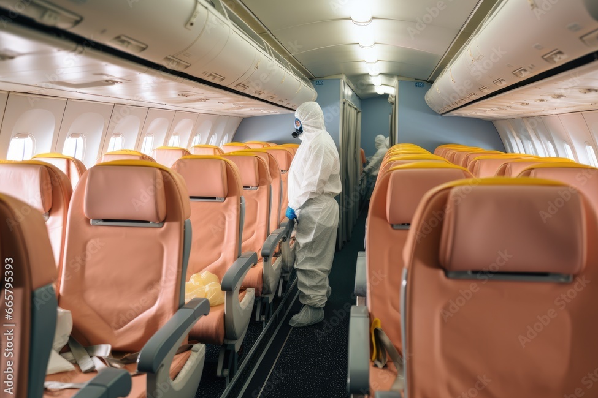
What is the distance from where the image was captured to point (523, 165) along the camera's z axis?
3.08m

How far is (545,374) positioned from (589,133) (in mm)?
5347

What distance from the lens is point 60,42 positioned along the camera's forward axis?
6.69 feet

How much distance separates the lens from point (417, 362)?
1.42 metres

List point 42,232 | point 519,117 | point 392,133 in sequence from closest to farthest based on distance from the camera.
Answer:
point 42,232 < point 519,117 < point 392,133

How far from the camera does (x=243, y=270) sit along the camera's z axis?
8.24 feet

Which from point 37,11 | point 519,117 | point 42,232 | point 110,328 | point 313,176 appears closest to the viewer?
point 42,232

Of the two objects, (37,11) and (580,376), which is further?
(37,11)

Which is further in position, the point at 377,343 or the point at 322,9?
the point at 322,9

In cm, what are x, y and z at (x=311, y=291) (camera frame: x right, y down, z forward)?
(13, 96, 384)

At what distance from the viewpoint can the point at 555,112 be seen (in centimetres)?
557

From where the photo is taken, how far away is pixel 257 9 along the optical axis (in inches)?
165

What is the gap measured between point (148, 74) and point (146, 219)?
1.62 metres

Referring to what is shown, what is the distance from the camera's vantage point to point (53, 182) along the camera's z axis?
7.91ft

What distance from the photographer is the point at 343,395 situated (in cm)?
269

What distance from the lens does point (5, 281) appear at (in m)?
1.17

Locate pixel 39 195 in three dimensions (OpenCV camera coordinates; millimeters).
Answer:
(-1630, -21, 2356)

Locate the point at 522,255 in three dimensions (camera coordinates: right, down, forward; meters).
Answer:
(0.78, 0.20, 1.30)

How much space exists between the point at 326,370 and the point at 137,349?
62.2 inches

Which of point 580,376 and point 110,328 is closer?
point 580,376

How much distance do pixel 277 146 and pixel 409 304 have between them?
5.70 meters

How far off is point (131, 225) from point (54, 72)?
61.8 inches

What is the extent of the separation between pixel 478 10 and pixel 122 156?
429cm
